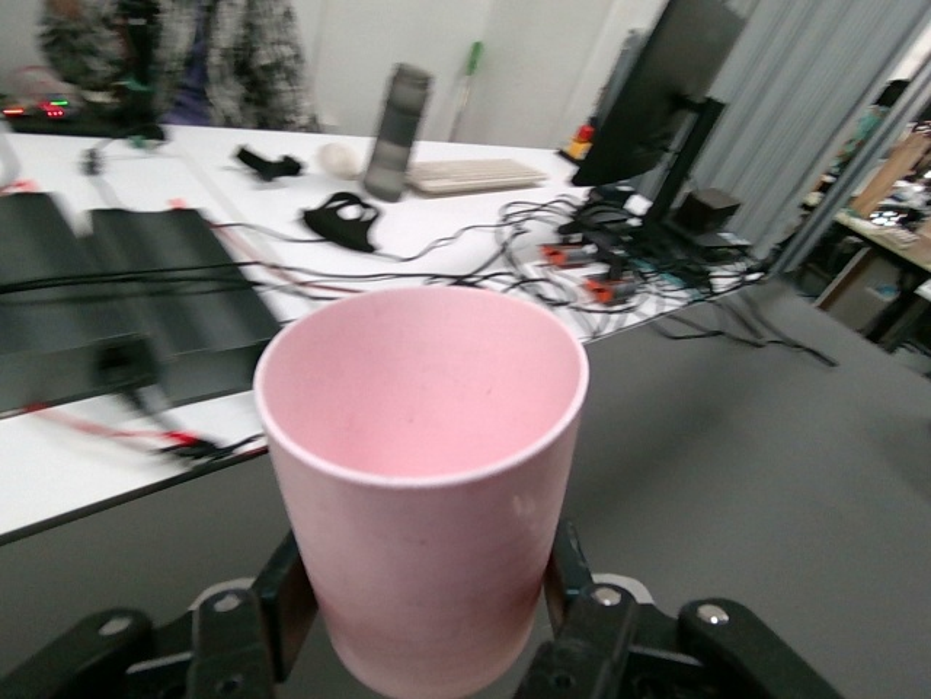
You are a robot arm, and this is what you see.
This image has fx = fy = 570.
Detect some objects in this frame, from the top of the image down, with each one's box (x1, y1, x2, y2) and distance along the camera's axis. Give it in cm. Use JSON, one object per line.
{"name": "black computer monitor", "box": [572, 0, 745, 186], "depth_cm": 91.0}
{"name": "green pen", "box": [448, 41, 483, 141], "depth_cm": 253.7}
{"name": "white computer mouse", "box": [317, 143, 361, 181], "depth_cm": 98.9}
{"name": "black plastic clip", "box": [234, 146, 303, 182], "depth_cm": 86.2}
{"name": "white keyboard", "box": [407, 159, 547, 195], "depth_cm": 111.3}
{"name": "small black box", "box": [674, 188, 740, 234], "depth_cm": 127.8}
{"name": "black power supply box", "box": [86, 210, 281, 405], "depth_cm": 49.8}

